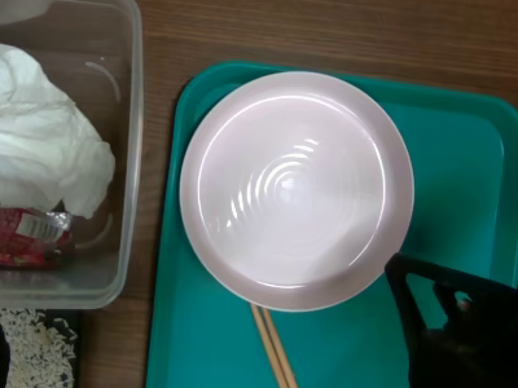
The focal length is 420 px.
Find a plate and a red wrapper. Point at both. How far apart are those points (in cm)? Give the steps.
Plate: pixel (297, 188), depth ≈ 34.3 cm
Red wrapper: pixel (7, 236), depth ≈ 30.9 cm
Difference across the image ≈ 22.3 cm
Depth difference = 34.3 - 30.9 = 3.4 cm
Distance = √(difference across the image² + depth difference²) = √(22.3² + 3.4²) = 22.6 cm
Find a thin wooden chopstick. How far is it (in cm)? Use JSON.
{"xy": [275, 349], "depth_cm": 34.9}
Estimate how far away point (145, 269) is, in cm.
33.9
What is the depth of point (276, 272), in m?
0.342
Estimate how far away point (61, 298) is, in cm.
24.2
